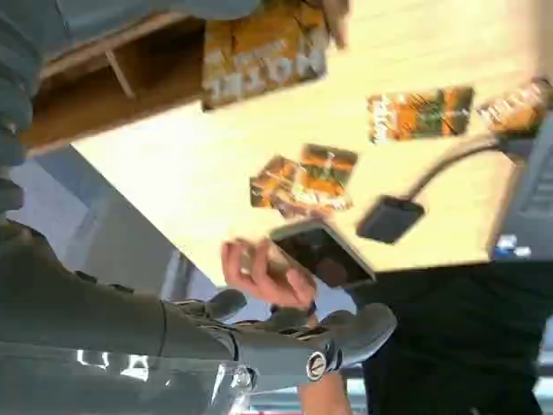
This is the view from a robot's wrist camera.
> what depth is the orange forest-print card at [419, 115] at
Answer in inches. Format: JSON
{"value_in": 15.9}
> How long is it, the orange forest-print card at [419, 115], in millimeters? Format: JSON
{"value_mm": 101}
